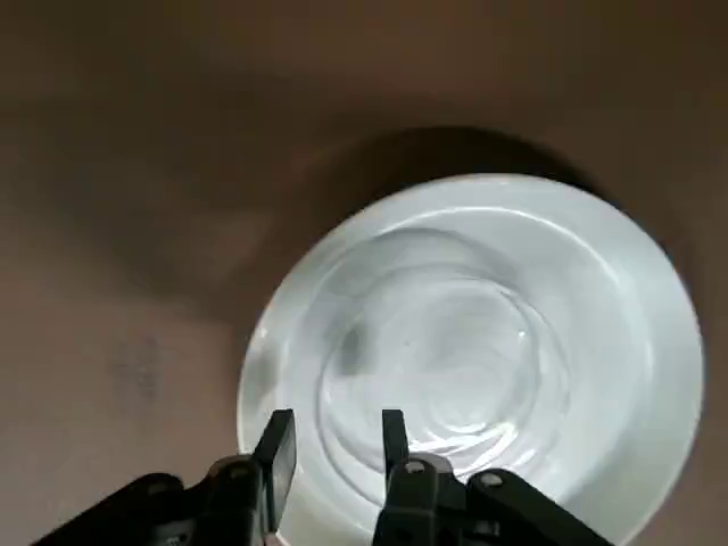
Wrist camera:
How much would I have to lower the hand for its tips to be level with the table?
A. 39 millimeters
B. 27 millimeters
B. 27 millimeters
